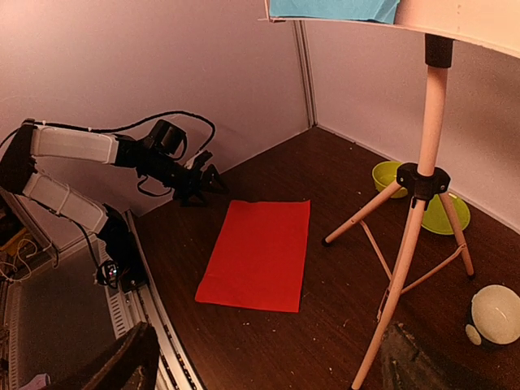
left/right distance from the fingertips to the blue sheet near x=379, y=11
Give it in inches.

From here, 3.0 inches right.

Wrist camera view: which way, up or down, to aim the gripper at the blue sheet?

Shift up, then it points at the blue sheet.

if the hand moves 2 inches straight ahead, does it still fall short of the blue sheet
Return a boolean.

True

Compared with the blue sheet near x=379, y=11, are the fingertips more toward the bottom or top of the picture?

The fingertips are nearer the bottom of the picture than the blue sheet near x=379, y=11.

